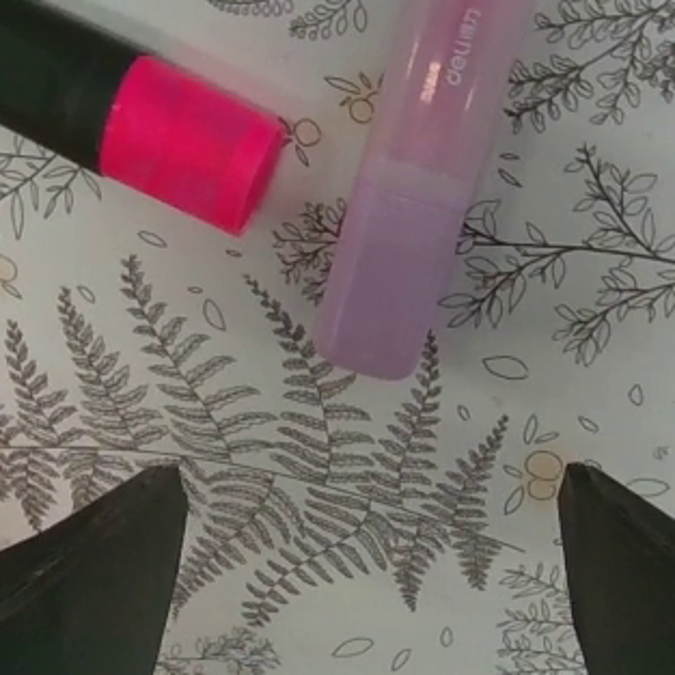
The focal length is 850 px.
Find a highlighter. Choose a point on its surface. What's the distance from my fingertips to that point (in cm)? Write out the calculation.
Where the fingertips would meet: at (370, 485), depth ≈ 14.9 cm
Highlighter: at (134, 119), depth ≈ 17.0 cm
Ahead = object depth - fingertip depth = 17.0 - 14.9 = 2.1 cm
Right of the fingertips ≈ -4.8 cm
Down from the fingertips ≈ -7.1 cm
Distance = √(ahead² + right² + down²) = √(2.1² + (-4.8)² + (-7.1)²) = 8.8 cm
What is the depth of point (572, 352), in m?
0.192
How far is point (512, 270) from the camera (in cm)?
18.7
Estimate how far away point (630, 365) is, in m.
0.191
